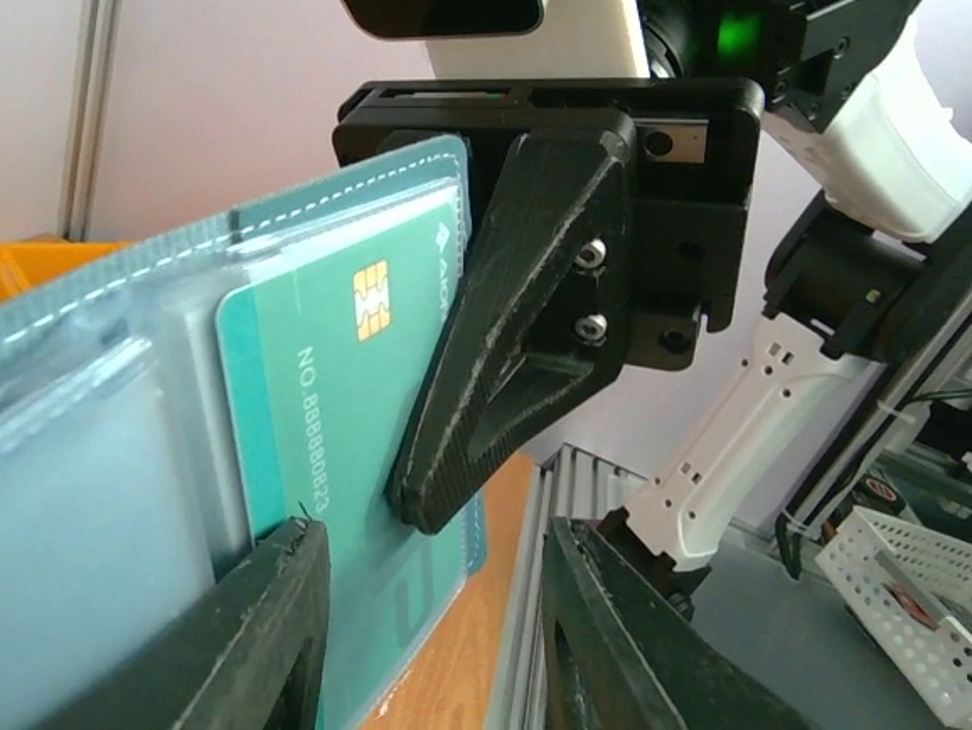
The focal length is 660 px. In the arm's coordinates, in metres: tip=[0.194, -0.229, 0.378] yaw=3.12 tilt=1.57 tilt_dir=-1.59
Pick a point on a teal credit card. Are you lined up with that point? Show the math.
Teal credit card: at (327, 341)
Going straight down, the gripper lands at: (366, 697)
Error right in the image ~ -0.024 m
Error up in the image ~ 0.012 m
Image right, in the arm's axes = (cos(yaw), sin(yaw)) = (cos(3.12), sin(3.12)) = (-1.000, 0.022)
Image up, in the arm's axes = (-sin(yaw), cos(yaw)) = (-0.022, -1.000)
Move = error right * image right + error up * image up = -0.024 * (-1.000, 0.022) + 0.012 * (-0.022, -1.000) = (0.024, -0.013) m
Target = tip + move = (0.194, -0.229) + (0.024, -0.013) = (0.218, -0.242) m
Length of the move = sqrt(0.024**2 + (-0.013)**2) = 0.027 m
Lined up (within 0.02 m)? 0.027 >= 0.02, so no
